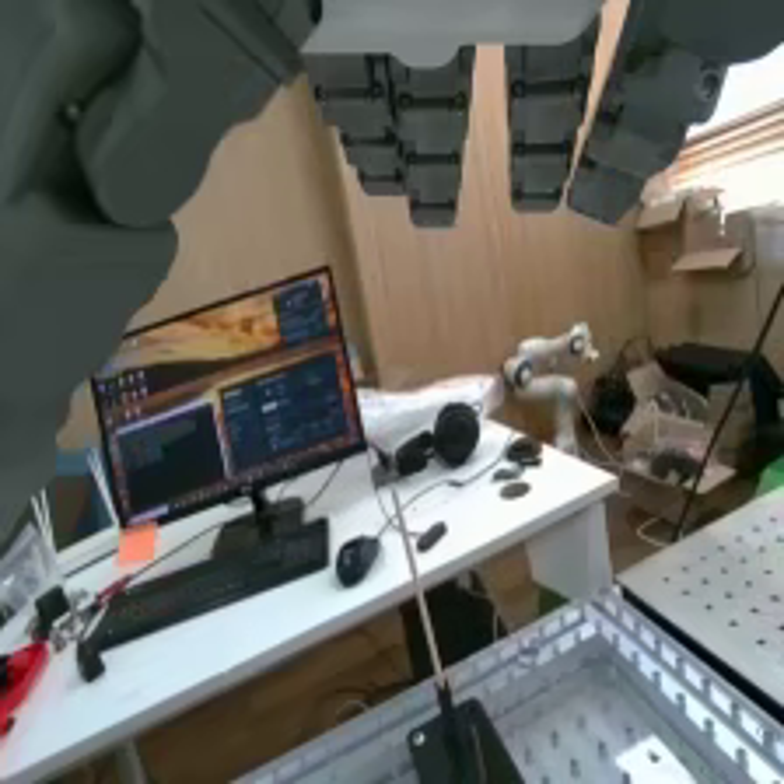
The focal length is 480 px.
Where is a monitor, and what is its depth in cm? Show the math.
Position in the image: (229, 397)
Endpoints: (102, 441), (347, 360)
Size in pixels = sqrt((347 - 102)^2 + (441 - 360)^2) = 258 px
Real size: about 53.9 cm
Distance = focal length * real size / size in pixels = 480 * 53.9 / 258 = 100.3 cm
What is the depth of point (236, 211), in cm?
258.1
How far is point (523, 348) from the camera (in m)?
2.726
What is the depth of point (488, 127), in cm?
278.3
